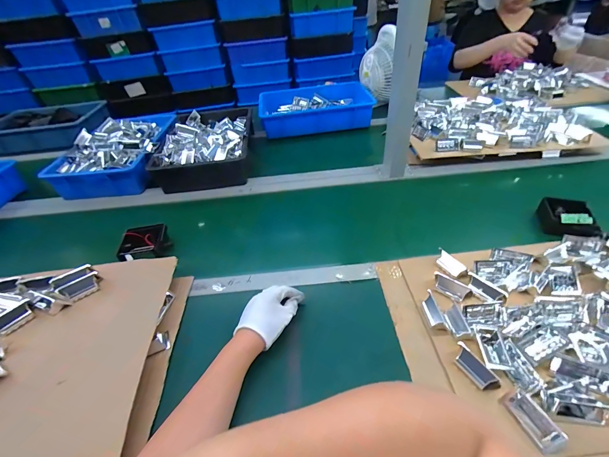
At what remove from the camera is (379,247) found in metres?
0.923

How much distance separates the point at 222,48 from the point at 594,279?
1.433 meters

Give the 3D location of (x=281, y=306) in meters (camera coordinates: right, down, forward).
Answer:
(-0.037, 0.127, 0.487)

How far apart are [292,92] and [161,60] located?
22.54 inches

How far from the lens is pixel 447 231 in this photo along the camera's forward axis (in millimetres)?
843

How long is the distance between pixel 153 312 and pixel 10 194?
2.765 feet

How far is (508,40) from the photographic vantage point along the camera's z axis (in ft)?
4.179

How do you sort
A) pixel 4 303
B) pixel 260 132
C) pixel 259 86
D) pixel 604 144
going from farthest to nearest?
pixel 259 86, pixel 260 132, pixel 604 144, pixel 4 303

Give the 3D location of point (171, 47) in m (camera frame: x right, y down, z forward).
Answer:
(-0.574, -0.780, 1.292)

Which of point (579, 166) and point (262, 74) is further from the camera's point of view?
point (262, 74)

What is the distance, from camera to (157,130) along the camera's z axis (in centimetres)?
105.1

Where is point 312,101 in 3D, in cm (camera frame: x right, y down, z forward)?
(3.3, -51.3, 121.2)

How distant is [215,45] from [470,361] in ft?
4.661

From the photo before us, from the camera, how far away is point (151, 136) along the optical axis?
1004 mm

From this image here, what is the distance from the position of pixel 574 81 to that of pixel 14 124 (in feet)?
7.781

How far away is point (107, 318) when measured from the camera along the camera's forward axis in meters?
0.502

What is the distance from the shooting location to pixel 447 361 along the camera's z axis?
17.35 inches

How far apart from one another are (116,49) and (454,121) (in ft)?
4.518

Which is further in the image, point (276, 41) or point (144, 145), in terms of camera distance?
point (276, 41)

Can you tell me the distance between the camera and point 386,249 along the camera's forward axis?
91.0 centimetres

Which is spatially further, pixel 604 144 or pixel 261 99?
pixel 261 99

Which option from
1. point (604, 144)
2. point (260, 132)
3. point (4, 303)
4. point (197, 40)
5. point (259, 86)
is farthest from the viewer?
point (259, 86)

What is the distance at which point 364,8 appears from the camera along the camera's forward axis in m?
1.595
